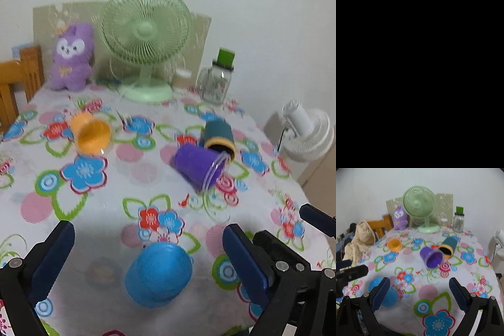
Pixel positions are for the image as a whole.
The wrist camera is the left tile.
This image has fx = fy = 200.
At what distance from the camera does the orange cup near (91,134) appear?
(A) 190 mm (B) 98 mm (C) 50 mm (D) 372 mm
D
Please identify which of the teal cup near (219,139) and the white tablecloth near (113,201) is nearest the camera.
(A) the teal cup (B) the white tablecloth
B
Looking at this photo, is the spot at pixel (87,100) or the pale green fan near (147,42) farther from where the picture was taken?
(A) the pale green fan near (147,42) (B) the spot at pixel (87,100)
B
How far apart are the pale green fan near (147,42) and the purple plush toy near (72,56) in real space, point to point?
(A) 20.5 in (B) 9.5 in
B
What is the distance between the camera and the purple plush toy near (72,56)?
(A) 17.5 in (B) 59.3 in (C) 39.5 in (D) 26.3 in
A
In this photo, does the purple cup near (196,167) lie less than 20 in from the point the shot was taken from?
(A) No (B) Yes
B
